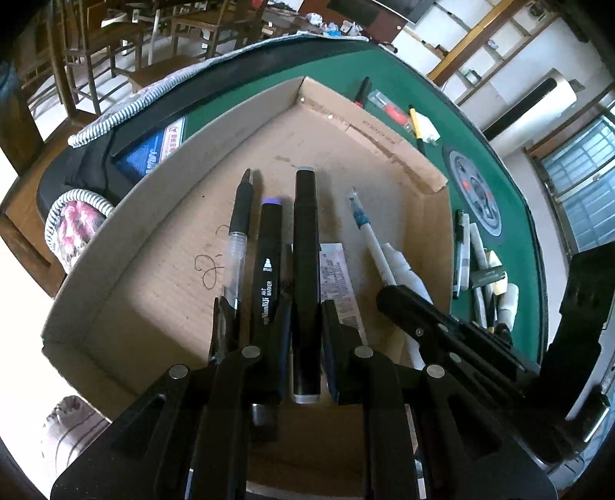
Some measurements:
Which has the lower depth value, the point at [311, 214] or the point at [398, 146]? -> The point at [311, 214]
Guess how far the point at [309, 79] is from the lens. -> 19.8 centimeters
Pick the farther one: the point at [319, 73] or the point at [343, 106]. -> The point at [319, 73]
At what distance from the camera does the point at [132, 328] appear? -> 9.7 centimeters
Give me the depth of the point at [171, 413]. -> 4.6 centimeters
How far do you reckon the point at [319, 73] is from the point at [132, 328]? -> 38.3 centimeters
Length of the straight line joining the point at [398, 146] and the point at [309, 79]? -> 11.8 centimeters
